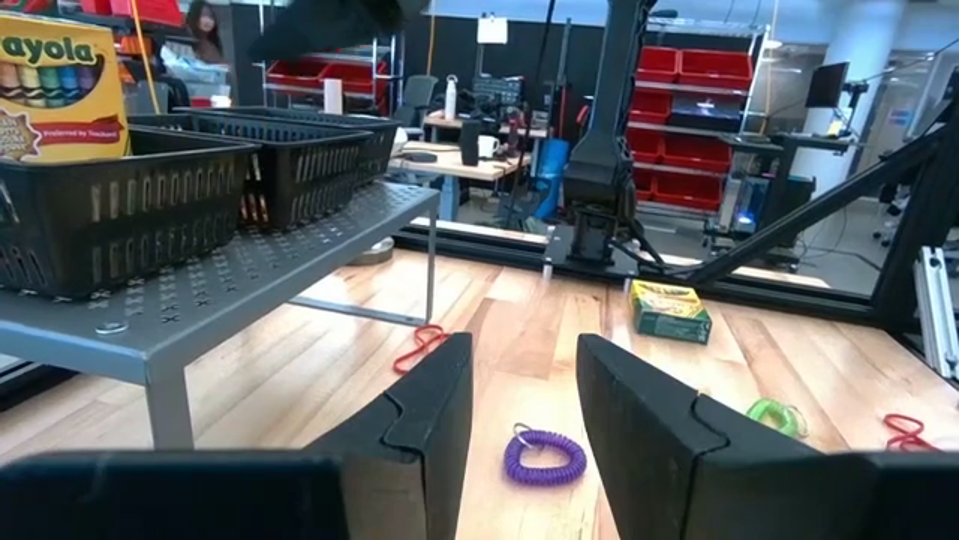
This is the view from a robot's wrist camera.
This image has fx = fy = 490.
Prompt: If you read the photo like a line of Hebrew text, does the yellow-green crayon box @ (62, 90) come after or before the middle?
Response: after

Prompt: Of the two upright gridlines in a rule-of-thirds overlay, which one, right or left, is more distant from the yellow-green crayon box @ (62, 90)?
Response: right

